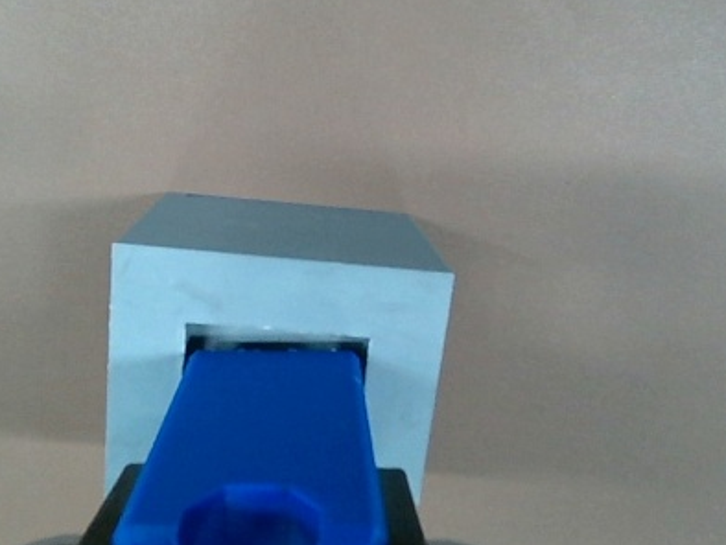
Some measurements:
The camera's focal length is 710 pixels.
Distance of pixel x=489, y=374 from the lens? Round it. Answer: 0.29 metres
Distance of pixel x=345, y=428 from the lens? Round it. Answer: 0.15 metres
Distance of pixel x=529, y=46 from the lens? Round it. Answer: 0.25 metres
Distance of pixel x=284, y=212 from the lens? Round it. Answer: 0.24 metres
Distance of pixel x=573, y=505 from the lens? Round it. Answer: 0.31 metres
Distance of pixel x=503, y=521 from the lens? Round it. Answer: 0.31 metres
